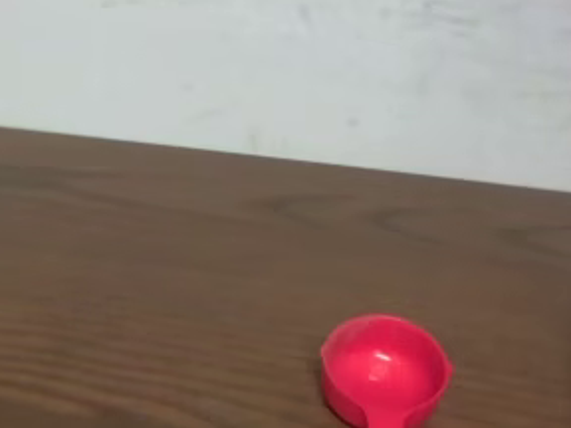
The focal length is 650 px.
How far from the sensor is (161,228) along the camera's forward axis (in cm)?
48.4

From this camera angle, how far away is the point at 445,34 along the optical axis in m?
0.56

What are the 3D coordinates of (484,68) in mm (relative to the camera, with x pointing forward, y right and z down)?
(568, 171, -124)

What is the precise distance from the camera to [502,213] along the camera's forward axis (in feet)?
1.84

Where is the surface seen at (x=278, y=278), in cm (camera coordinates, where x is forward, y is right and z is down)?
(43.7, -0.5, 4.4)

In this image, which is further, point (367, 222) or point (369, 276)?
point (367, 222)

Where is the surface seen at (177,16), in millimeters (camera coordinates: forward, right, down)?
(565, -93, -167)

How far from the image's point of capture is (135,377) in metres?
0.34

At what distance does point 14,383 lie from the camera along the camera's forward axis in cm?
32.7

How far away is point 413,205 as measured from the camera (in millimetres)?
556

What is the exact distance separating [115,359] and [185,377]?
41 mm

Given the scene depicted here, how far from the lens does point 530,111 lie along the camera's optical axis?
583 millimetres

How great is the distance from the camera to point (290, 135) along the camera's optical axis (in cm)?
60.6

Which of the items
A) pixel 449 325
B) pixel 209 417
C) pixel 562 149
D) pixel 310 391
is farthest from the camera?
pixel 562 149

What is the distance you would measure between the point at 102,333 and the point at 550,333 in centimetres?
27.9

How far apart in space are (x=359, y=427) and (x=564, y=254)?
0.905ft

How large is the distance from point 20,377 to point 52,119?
343mm

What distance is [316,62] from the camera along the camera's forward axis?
1.883ft

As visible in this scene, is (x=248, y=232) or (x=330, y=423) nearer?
(x=330, y=423)

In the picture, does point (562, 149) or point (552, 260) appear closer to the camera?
point (552, 260)

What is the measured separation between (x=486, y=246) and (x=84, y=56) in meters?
0.38

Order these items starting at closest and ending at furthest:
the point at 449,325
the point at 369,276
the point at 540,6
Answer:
the point at 449,325
the point at 369,276
the point at 540,6

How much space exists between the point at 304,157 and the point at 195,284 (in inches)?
8.98
